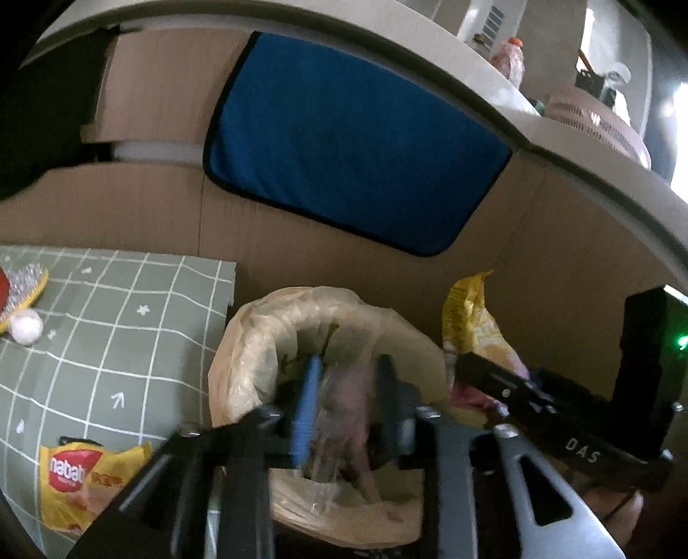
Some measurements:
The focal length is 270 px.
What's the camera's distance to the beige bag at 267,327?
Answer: The camera is 0.204m from the beige bag at 267,327.
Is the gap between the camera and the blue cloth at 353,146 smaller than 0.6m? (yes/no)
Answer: Yes
